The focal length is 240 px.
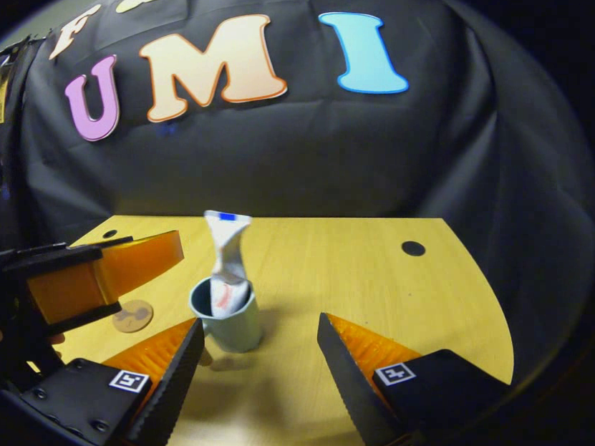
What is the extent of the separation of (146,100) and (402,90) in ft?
2.039

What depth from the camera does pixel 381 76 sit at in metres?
0.389

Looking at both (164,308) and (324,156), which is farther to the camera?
(324,156)

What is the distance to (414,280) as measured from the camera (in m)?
0.368

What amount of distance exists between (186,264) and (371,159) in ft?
1.618

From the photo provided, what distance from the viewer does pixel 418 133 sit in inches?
17.96

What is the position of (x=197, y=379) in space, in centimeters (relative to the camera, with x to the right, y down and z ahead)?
(-11.5, 22.8, 20.7)

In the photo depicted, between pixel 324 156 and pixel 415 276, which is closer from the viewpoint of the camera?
pixel 415 276

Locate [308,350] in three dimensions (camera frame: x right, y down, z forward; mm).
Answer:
(22, 189, 261)

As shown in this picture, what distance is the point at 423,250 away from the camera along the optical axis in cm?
44.2

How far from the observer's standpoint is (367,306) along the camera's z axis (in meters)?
0.328

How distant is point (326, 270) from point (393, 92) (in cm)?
46.0

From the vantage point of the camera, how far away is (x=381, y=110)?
435 millimetres

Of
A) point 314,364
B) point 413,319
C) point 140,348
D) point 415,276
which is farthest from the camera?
point 415,276

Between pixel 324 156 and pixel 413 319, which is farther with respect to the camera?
pixel 324 156

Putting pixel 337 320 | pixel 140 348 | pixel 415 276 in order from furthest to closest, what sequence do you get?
pixel 415 276
pixel 337 320
pixel 140 348

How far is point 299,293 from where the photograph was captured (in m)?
0.364

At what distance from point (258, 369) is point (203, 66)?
65.7 cm

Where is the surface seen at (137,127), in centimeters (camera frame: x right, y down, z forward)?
(-41.2, -29.5, 45.4)

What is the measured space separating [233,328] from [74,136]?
2.636 ft

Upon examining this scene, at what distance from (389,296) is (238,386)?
0.886 ft

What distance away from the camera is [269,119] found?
0.461 metres

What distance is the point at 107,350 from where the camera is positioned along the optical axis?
0.208m
